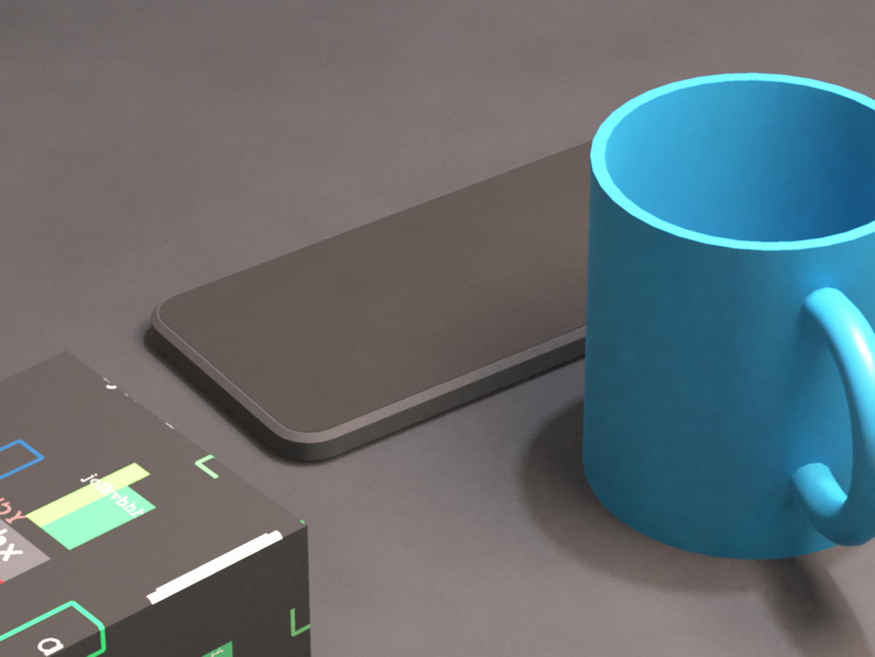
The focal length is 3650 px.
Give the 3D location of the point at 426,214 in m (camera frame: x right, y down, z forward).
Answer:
(-0.003, -0.029, 0.921)

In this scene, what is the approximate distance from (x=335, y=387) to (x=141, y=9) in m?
0.207

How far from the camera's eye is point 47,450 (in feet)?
2.577

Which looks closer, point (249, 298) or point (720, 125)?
point (720, 125)

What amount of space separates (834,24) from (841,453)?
242 mm

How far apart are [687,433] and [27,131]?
0.814 ft

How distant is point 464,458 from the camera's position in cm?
84.9

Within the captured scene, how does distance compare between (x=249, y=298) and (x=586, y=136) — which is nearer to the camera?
(x=249, y=298)

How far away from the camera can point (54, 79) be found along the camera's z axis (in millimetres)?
994

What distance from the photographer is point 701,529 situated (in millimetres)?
814

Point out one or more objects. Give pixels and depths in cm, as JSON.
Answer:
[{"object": "mug", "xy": [734, 324], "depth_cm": 78.2}]

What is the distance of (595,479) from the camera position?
83.4 cm

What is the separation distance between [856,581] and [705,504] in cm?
3.8

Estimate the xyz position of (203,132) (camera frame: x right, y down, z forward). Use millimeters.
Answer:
(-62, -52, 971)

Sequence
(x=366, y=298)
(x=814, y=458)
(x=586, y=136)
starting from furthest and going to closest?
(x=586, y=136)
(x=366, y=298)
(x=814, y=458)

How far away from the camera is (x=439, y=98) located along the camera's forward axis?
0.985 meters

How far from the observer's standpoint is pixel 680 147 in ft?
2.742

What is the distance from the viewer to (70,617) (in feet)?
2.420
